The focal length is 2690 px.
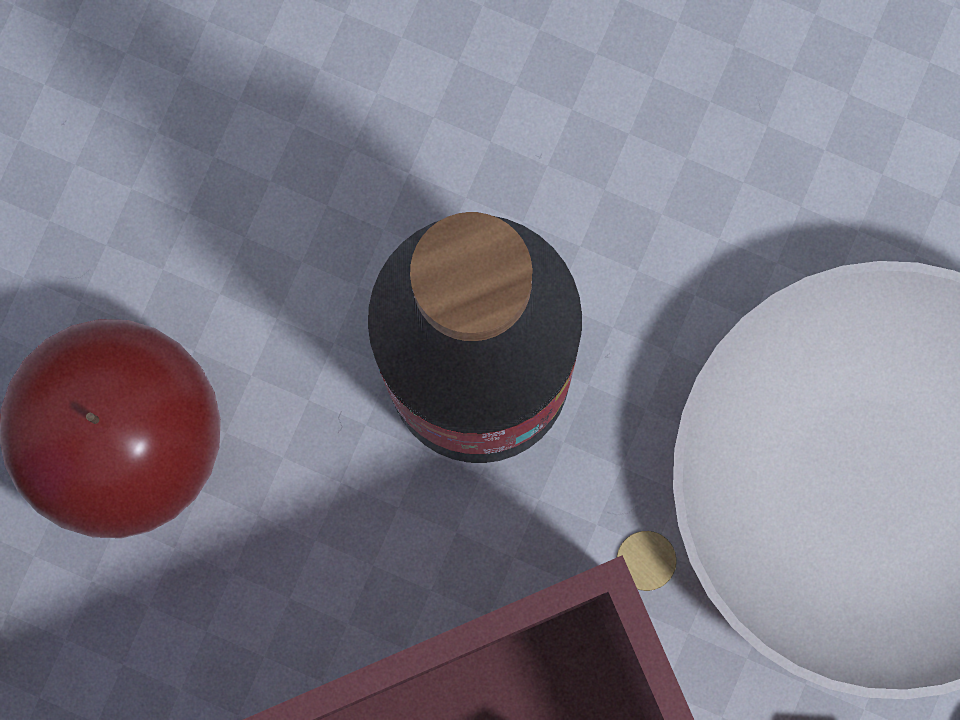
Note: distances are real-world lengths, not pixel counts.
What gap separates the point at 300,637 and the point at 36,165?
18.0 centimetres

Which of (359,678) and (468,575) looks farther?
(468,575)

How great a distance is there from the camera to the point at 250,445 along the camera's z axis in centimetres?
88.6

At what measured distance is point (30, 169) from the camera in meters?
0.897

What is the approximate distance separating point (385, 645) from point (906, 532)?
0.571 feet

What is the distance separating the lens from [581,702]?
2.864 feet

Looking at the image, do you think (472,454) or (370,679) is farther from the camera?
(472,454)

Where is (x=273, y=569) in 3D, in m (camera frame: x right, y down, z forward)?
(-0.068, 0.069, 0.882)

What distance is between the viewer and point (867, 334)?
87.4cm

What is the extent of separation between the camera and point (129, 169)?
0.897 m

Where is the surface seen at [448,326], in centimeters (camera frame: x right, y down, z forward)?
(-0.8, -0.8, 65.7)

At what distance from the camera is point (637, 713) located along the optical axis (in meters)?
0.872

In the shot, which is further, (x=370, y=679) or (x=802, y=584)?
(x=802, y=584)

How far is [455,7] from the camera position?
90.2 cm

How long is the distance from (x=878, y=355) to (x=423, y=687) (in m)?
0.184

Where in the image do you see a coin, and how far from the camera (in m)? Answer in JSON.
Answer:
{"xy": [648, 559], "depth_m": 0.879}

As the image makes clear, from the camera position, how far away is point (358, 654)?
2.881 ft

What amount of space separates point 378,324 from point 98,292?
18.0cm
